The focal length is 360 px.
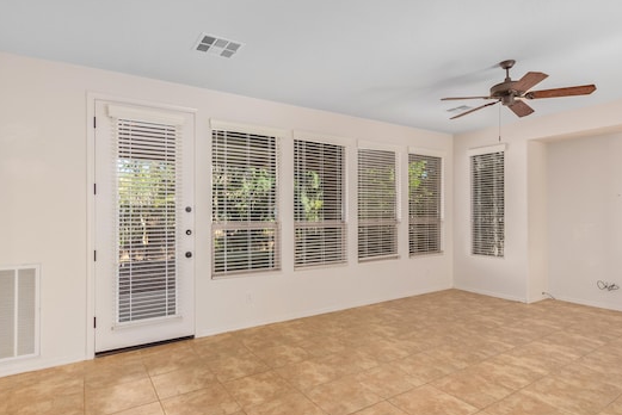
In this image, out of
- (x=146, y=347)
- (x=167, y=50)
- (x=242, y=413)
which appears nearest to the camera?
(x=242, y=413)

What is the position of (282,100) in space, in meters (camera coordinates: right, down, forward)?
(-0.35, -1.32, 4.49)

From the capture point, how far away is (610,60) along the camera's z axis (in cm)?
326

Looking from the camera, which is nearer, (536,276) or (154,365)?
(154,365)

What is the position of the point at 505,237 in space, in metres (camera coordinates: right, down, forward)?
(3.04, 0.48, 5.65)

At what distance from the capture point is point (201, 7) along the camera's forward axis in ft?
8.01

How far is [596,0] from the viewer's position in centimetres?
234

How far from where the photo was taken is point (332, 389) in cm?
279

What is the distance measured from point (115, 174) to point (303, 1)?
2.42 metres

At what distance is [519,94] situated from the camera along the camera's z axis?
322 cm

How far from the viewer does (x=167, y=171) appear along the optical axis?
3797 mm

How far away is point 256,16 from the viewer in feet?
8.37

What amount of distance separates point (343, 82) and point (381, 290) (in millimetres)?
3147

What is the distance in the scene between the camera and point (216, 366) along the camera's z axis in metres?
3.22

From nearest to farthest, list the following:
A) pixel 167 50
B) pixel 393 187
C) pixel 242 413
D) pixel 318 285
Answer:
1. pixel 242 413
2. pixel 167 50
3. pixel 318 285
4. pixel 393 187

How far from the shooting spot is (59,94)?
332 cm

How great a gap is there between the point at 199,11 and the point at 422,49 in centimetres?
179

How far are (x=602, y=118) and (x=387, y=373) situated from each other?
424 centimetres

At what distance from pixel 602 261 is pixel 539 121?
2.20 metres

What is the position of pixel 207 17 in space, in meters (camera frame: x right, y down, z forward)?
(-0.73, -1.34, 2.57)

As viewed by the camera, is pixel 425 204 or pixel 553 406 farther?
pixel 425 204

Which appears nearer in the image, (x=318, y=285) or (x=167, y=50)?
(x=167, y=50)

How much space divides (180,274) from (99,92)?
196cm
